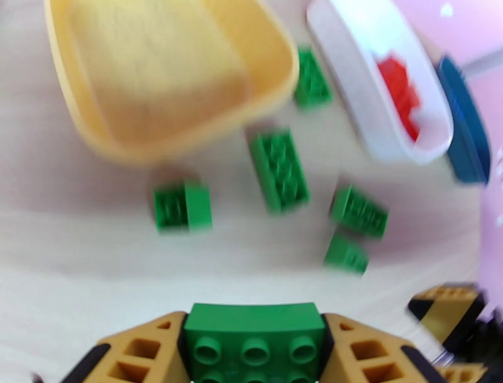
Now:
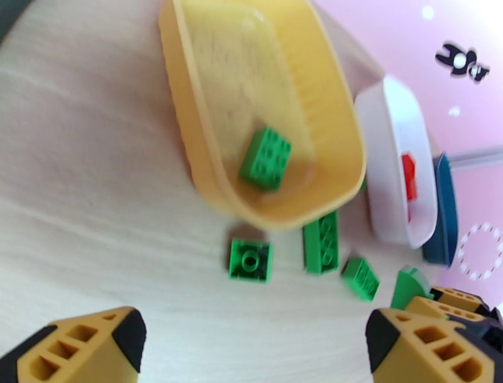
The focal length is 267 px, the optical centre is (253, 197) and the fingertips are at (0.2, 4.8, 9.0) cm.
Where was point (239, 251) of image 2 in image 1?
[160, 202]
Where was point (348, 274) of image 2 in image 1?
[334, 208]
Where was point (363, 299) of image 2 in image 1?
[366, 238]
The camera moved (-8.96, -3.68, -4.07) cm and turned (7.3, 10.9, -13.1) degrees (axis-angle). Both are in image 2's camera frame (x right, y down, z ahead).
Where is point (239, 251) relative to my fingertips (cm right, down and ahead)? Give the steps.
In image 1: (160, 202)
Lens distortion: small
Without the rotation = (160, 202) rotated by (-7.3, -10.9, 13.1) degrees = (95, 209)
Parallax in x = 95 - 239 = -144 px
Pixels from centre = 95 - 253 = -158 px
Depth = (focal length · move right - pixels from centre · move ahead) / parallax = (267 · (-8.96) - (-158) · (-4.07)) / (-144) = (-2392.32 - 643.06) / (-144) = -3035.38 / (-144) = 21.1 cm
Right of the camera = (x - centre x) · depth / focal length = (239 - 253) · 21.1 / 267 = -1.1 cm
Down from the camera = (y - centre y) · depth / focal length = (251 - 197) · 21.1 / 267 = 4.3 cm
From the fingertips = (right, down, depth) - fingertips = (-1.1, 4.3, 21.1) - (0.2, 4.8, 9.0) = (-1.3, -0.5, 12.1) cm
Would closing now pinch that exact spot? no
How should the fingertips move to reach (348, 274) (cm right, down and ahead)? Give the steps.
In image 1: (334, 208)
Lens distortion: too large to triangulate
Depth by eye ≈ 29.0 cm
Right of the camera ≈ 11.3 cm
Down from the camera ≈ 9.1 cm
From the fingertips = (right, down, depth) - fingertips = (11.3, 9.1, 29.0) - (0.2, 4.8, 9.0) = (11.1, 4.3, 20.0) cm
Would closing now pinch that exact spot? no
